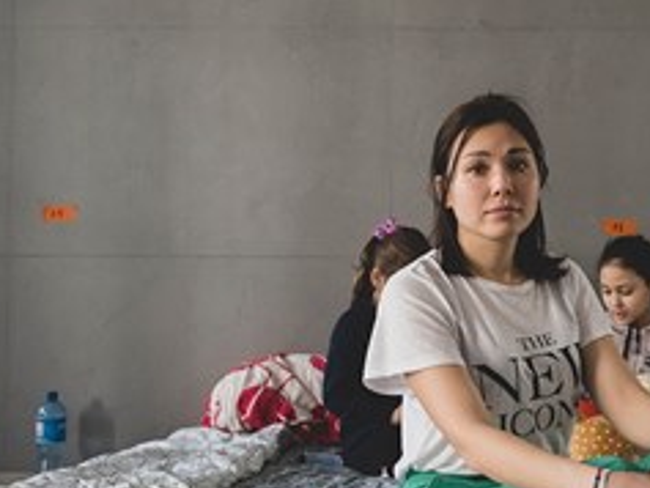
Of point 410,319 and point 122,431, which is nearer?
point 410,319

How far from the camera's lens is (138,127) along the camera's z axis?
4360 mm

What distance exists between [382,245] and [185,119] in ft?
5.29

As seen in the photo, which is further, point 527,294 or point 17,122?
point 17,122

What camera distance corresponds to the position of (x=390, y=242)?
2.93 metres

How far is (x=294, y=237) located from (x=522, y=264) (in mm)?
2412

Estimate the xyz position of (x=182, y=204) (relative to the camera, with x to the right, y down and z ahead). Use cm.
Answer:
(-51, -14, 433)

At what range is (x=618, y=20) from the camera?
4127mm

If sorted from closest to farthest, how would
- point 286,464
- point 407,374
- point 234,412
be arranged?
point 407,374
point 286,464
point 234,412

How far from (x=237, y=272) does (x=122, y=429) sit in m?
0.70

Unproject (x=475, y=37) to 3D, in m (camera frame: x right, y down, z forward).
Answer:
(0.55, -0.76, 4.20)

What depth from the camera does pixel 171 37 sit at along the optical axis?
4.35m

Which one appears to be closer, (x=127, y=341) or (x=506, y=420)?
(x=506, y=420)

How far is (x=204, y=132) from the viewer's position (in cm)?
433

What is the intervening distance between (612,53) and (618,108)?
202mm

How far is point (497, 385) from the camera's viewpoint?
5.90 feet

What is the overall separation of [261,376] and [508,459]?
2426mm

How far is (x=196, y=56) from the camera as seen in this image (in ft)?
14.2

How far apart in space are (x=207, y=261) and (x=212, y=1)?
957mm

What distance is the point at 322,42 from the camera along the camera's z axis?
427 centimetres

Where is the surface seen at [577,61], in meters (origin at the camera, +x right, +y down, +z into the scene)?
(0.92, -0.67, 4.14)

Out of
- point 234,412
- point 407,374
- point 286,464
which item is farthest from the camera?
point 234,412

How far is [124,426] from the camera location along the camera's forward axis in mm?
4318
